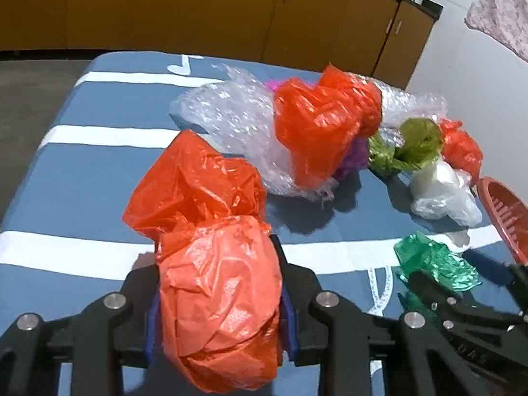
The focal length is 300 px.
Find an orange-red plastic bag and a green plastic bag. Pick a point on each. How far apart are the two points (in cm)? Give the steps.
Orange-red plastic bag: pixel (200, 202), depth ≈ 11.4 cm
Green plastic bag: pixel (417, 252), depth ≈ 19.4 cm
Offset in the image plane ≈ 17.2 cm
Depth offset = 19.4 − 11.4 = 8.0 cm
Distance = √(offset in the image plane² + depth offset²) = √(17.2² + 8.0²) = 19.0 cm
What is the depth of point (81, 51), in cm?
148.3
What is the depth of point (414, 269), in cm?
18.8
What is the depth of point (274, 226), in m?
0.224
